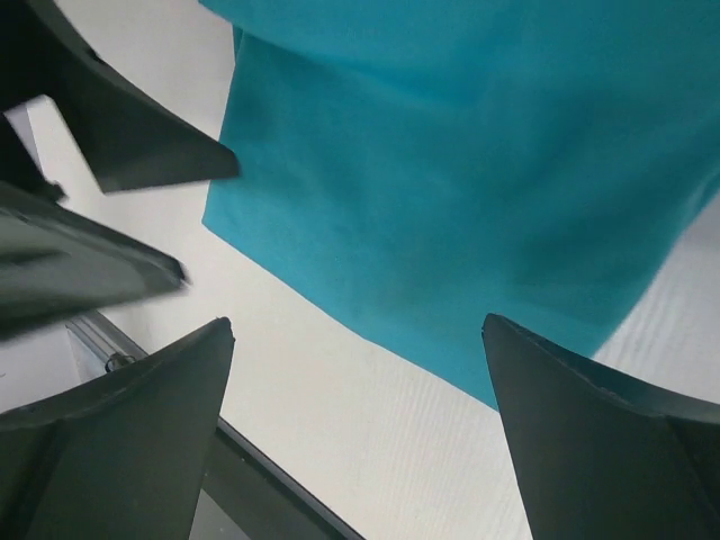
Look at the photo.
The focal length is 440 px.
1. Is it the case that the spot at (14, 164) lies farther from the camera than the spot at (197, 77)? Write 1 for yes and 0 for no.
0
2. Looking at this photo, is the spot at (449, 177) farther from the camera than the spot at (173, 329)? Write 1 for yes and 0 for no.
0
3. depth of the spot at (53, 144)
21.9 inches
4. If I'm looking through this camera, how far away is the spot at (548, 224)?
6.8 inches
5. Camera distance of the spot at (556, 287)?
6.9 inches
6. How far are the spot at (548, 224) and the spot at (53, 144) from each other?
24.5 inches
